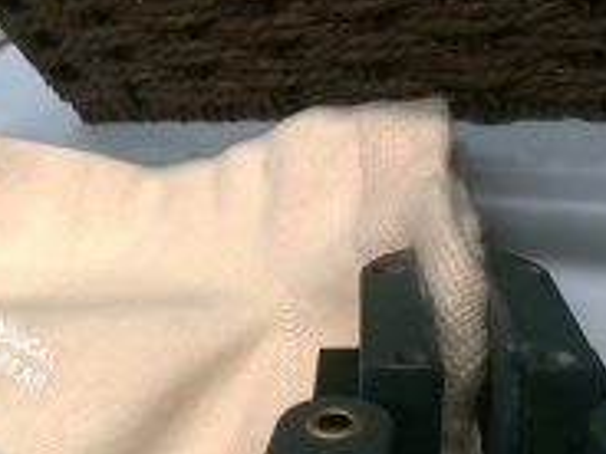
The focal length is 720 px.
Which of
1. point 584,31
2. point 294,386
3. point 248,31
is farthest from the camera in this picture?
point 248,31

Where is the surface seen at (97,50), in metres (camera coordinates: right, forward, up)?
(-0.056, 0.211, 0.049)

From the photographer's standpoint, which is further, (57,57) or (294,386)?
(57,57)

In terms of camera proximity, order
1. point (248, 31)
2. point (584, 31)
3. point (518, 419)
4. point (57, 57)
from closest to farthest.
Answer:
point (518, 419), point (584, 31), point (248, 31), point (57, 57)

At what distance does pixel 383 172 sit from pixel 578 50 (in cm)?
5.3

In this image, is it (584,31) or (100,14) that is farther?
(100,14)

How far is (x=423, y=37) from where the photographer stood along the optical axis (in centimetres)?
15.8

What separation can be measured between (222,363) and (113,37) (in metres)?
0.114

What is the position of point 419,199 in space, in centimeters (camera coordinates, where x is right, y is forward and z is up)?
(1.8, 11.0, 0.4)

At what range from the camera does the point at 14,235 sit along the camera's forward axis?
18.0 centimetres

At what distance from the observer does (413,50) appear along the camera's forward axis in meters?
0.160

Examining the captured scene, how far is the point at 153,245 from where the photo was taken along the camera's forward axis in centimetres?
15.8

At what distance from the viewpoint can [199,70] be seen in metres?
0.199

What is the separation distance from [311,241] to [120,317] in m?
0.039

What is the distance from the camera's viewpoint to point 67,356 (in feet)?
0.437

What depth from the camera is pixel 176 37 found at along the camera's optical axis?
193mm

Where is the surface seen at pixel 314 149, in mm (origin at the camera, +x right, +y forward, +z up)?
(3, 137, 14)

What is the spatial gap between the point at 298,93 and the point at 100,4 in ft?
0.185

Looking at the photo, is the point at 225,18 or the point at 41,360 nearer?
the point at 41,360

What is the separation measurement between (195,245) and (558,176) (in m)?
0.078

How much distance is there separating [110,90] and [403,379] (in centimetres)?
17.0

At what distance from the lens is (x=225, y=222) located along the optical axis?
14.8 cm

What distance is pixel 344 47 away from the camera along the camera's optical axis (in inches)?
6.64
